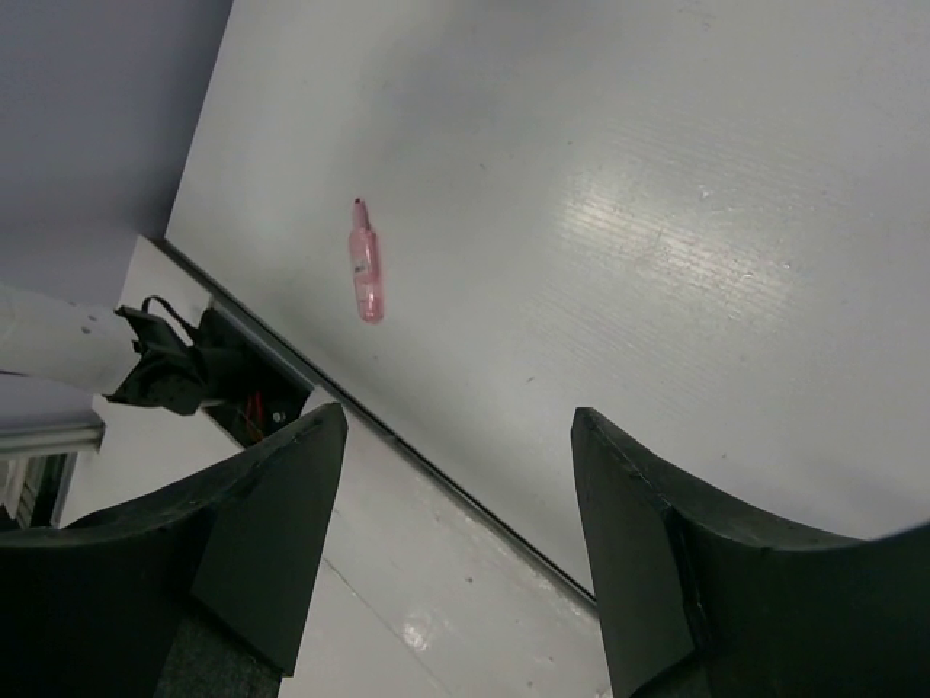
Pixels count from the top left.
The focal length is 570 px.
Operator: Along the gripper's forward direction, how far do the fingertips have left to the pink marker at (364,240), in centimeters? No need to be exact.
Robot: around 33 centimeters
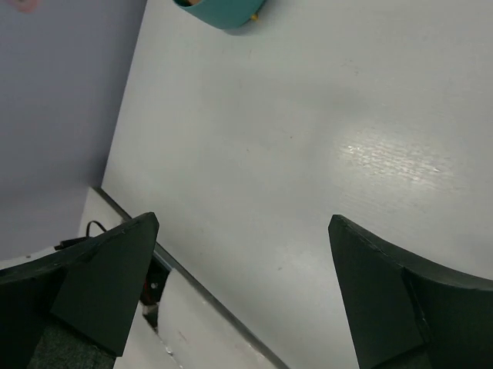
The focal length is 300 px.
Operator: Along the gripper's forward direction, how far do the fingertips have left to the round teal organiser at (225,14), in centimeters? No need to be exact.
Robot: around 37 centimeters
